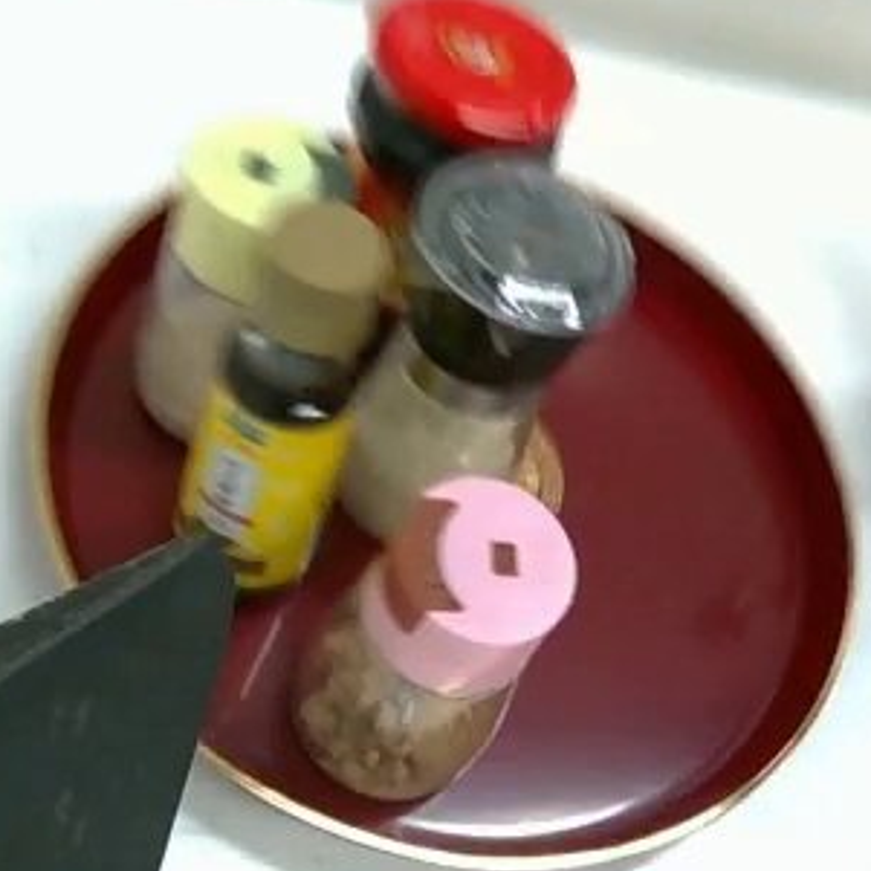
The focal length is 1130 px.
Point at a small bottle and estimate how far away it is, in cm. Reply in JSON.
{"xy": [267, 452], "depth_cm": 29.3}
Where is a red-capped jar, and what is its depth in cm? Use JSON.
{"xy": [467, 73], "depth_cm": 33.5}
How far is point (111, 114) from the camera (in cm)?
45.5
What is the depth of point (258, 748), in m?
0.335
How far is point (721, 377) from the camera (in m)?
0.500
